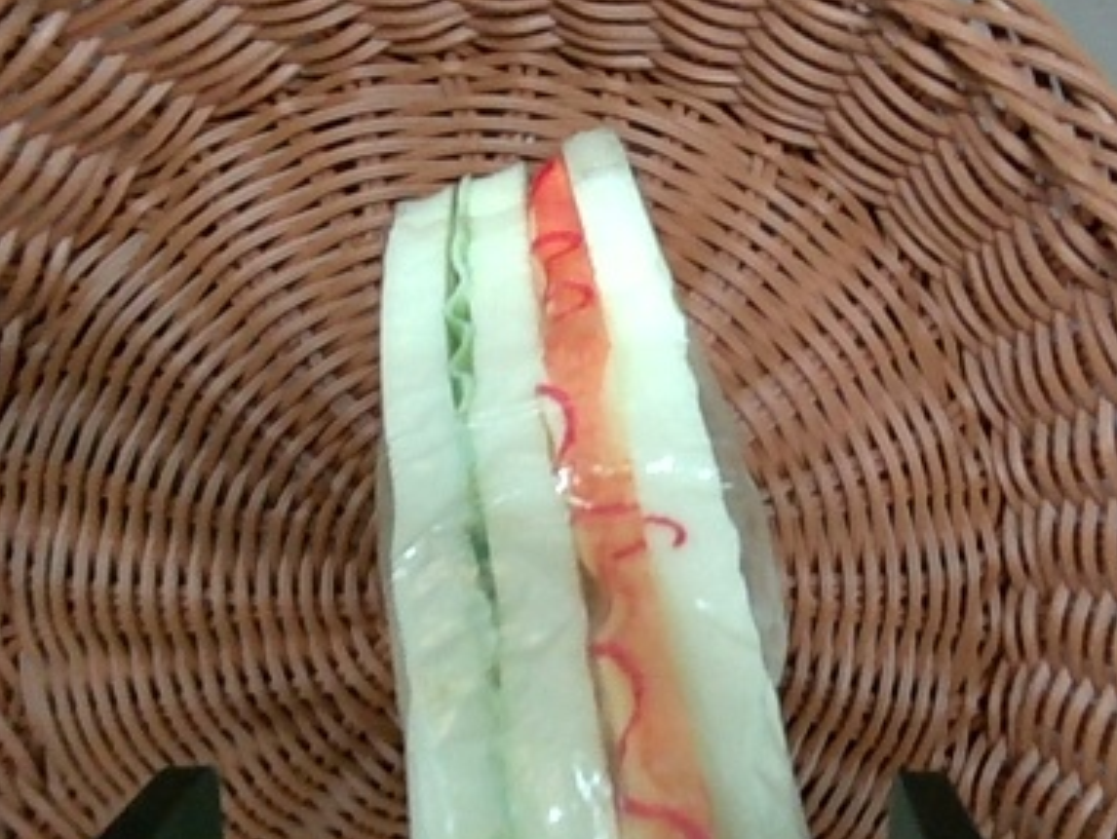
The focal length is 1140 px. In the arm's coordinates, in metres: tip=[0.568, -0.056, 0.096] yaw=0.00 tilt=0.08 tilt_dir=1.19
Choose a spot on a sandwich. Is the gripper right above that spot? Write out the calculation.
Sandwich: pixel (580, 647)
Spot straight below the gripper: (564, 790)
Error right in the image ≈ 0.003 m
Error up in the image ≈ 0.025 m
Image right, in the arm's axes = (cos(yaw), sin(yaw)) = (cos(0.00), sin(0.00)) = (1.000, 0.000)
Image up, in the arm's axes = (-sin(yaw), cos(yaw)) = (0.000, 1.000)
Move = error right * image right + error up * image up = 0.003 * (1.000, 0.000) + 0.025 * (0.000, 1.000) = (0.003, 0.025) m
Goal = tip + move = (0.568, -0.056) + (0.003, 0.025) = (0.571, -0.031) m
Length of the move = sqrt(0.003^2 + 0.025^2) = 0.025 m
Lined up (within 0.02 m)? 0.025 >= 0.02, so no
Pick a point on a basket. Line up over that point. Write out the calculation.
Basket: pixel (30, 296)
Spot straight below the gripper: (564, 790)
Error right in the image ≈ -0.111 m
Error up in the image ≈ 0.073 m
Image right, in the arm's axes = (cos(yaw), sin(yaw)) = (cos(0.00), sin(0.00)) = (1.000, 0.000)
Image up, in the arm's axes = (-sin(yaw), cos(yaw)) = (0.000, 1.000)
Move = error right * image right + error up * image up = -0.111 * (1.000, 0.000) + 0.073 * (0.000, 1.000) = (-0.111, 0.073) m
Goal = tip + move = (0.568, -0.056) + (-0.111, 0.073) = (0.457, 0.017) m
Length of the move = sqrt((-0.111)^2 + 0.073^2) = 0.133 m
Lined up already (within 0.02 m)? 0.133 >= 0.02, so no
